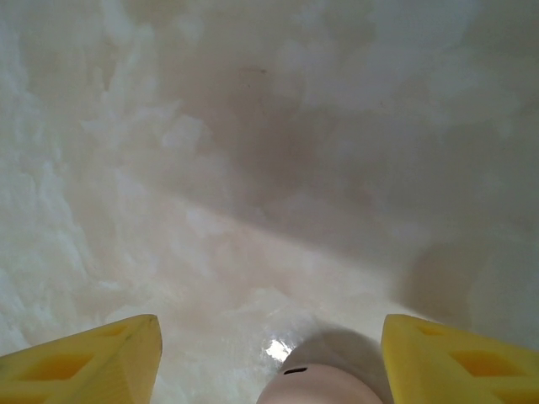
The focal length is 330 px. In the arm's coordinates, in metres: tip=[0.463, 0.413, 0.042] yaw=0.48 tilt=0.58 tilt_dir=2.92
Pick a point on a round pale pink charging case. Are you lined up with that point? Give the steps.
Round pale pink charging case: pixel (309, 383)
Going straight down, the gripper lands at: (305, 298)
Error right in the image ≈ 0.006 m
Error up in the image ≈ -0.023 m
Image right, in the arm's axes = (cos(yaw), sin(yaw)) = (cos(0.48), sin(0.48)) = (0.887, 0.462)
Image up, in the arm's axes = (-sin(yaw), cos(yaw)) = (-0.462, 0.887)
Move = error right × image right + error up × image up = 0.006 × (0.887, 0.462) + (-0.023) × (-0.462, 0.887) = (0.016, -0.018) m
New position = tip + move = (0.463, 0.413) + (0.016, -0.018) = (0.479, 0.395) m
Length of the move = √(0.016² + (-0.018)²) = 0.024 m
Lined up (within 0.02 m)? 0.024 ≥ 0.02, so no
